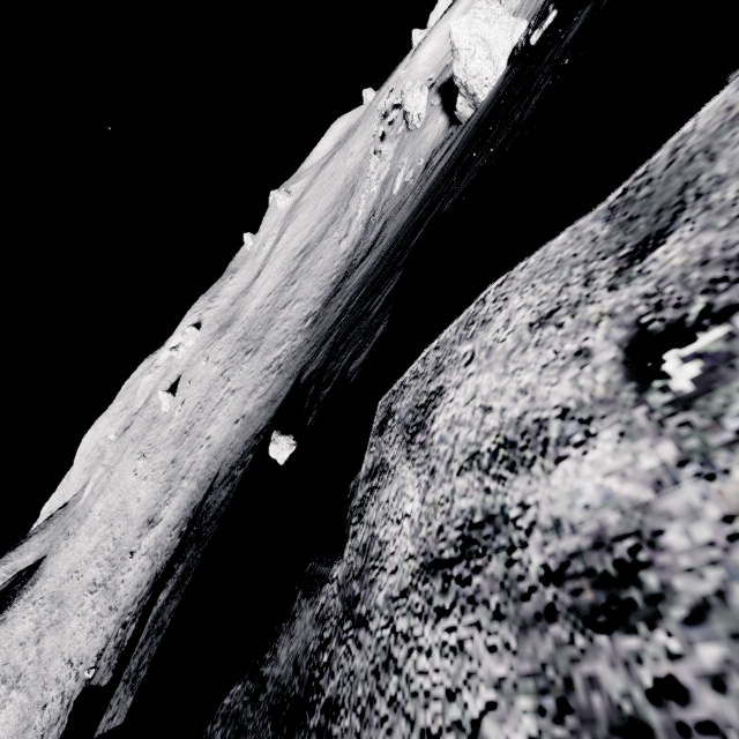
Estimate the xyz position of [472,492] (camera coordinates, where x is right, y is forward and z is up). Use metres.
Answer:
(0.38, 1.34, -0.45)

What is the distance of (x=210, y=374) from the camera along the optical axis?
4619cm

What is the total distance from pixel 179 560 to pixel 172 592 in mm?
3784

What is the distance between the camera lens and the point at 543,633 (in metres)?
0.92

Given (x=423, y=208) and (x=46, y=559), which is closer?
(x=423, y=208)

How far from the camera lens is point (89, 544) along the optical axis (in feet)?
157

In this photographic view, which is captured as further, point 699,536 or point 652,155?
point 652,155

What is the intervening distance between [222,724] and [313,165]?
83.1 meters

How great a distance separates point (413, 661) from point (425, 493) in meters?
0.57

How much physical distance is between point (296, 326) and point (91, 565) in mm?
40281

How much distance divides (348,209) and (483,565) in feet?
113

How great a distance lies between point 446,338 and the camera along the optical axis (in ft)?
6.63

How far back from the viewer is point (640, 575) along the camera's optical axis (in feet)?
2.68

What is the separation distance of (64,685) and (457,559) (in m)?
46.1

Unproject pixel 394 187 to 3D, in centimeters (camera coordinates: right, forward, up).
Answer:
(152, 2256, 1110)

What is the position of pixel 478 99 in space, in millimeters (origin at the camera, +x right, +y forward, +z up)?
(4356, 14750, 10763)

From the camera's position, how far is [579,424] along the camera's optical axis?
109cm

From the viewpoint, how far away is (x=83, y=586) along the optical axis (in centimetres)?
4175

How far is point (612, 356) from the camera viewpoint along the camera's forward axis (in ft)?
3.61

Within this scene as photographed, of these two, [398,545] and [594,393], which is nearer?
[594,393]

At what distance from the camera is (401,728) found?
1.14 metres

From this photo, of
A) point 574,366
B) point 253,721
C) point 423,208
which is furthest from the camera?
point 423,208

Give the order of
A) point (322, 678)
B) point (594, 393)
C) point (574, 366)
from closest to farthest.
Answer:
1. point (594, 393)
2. point (574, 366)
3. point (322, 678)
